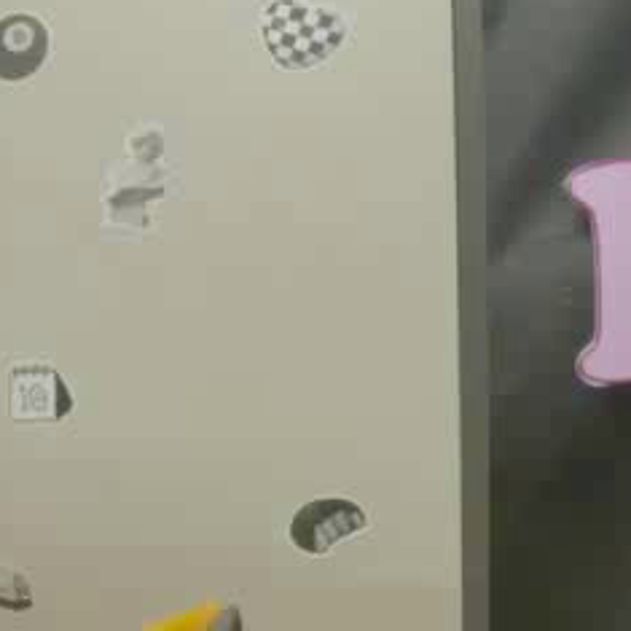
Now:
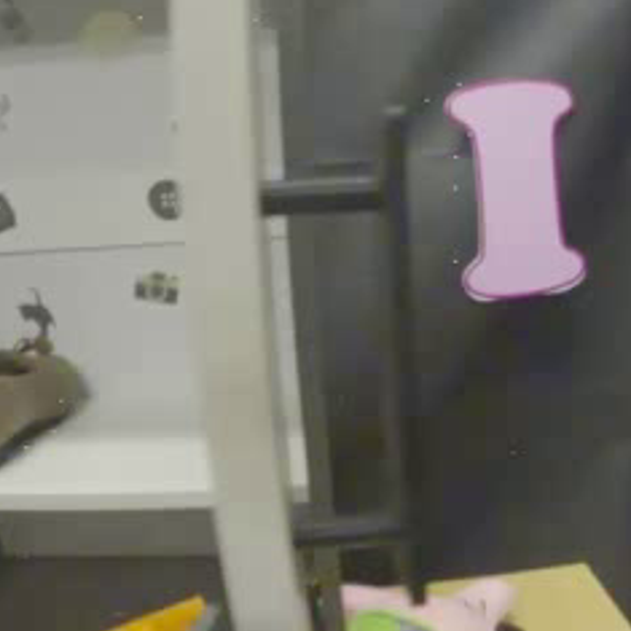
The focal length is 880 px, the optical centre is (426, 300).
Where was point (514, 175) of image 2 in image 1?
out of view
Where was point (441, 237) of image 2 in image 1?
[558, 320]
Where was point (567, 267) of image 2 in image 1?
out of view
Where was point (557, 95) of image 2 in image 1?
out of view
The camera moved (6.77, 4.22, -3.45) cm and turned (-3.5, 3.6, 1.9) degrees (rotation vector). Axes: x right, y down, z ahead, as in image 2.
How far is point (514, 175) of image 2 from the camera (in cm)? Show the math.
Match in image 1: out of view, so can't triangulate
Depth by eye: about 106.8 cm
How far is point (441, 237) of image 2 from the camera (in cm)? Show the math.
Match in image 1: (558, 320)
Lens distortion: too large to triangulate
Depth by eye: about 108.2 cm
